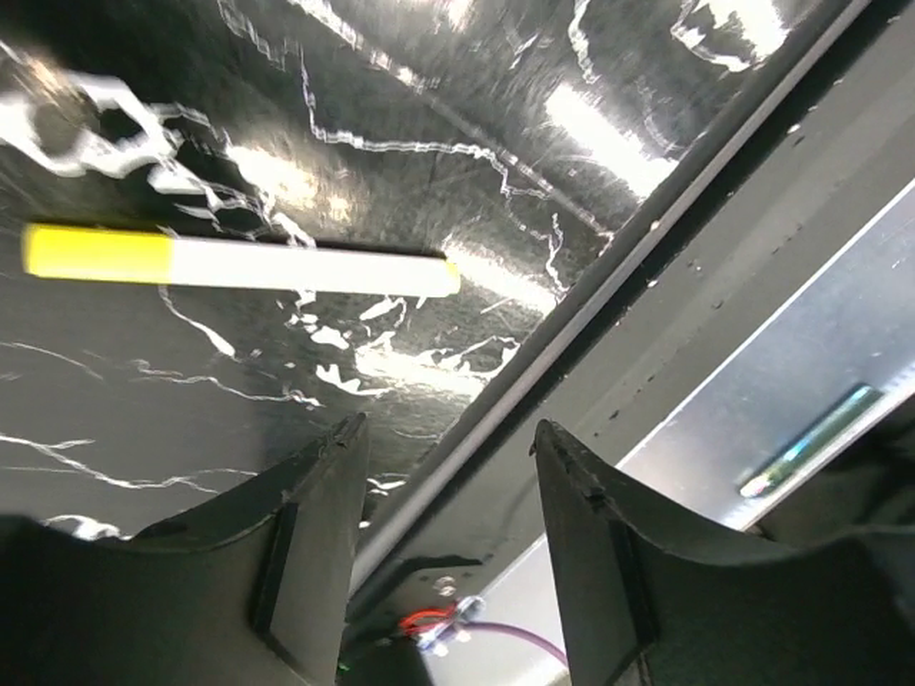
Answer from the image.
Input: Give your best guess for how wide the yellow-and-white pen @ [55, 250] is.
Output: About 13 mm
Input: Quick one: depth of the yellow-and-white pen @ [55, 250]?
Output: About 133 mm
